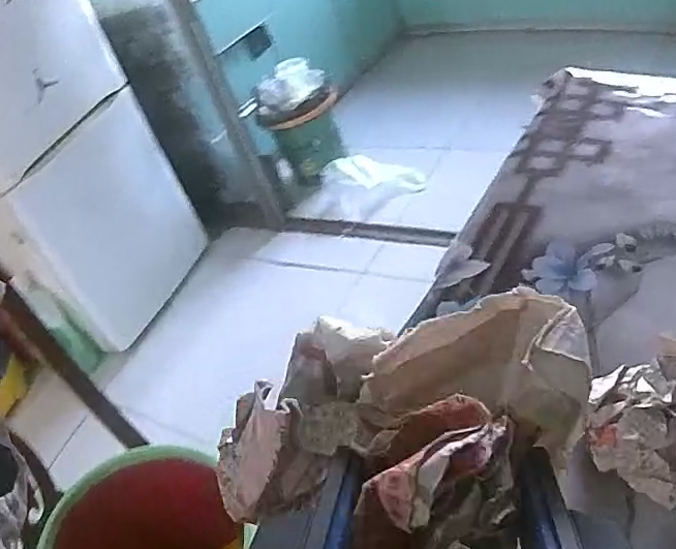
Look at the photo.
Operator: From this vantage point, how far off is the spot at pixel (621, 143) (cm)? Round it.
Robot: 53 centimeters
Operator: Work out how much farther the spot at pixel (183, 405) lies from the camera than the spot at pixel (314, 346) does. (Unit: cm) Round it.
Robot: 142 centimeters
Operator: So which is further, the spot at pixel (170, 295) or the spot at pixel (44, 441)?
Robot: the spot at pixel (170, 295)
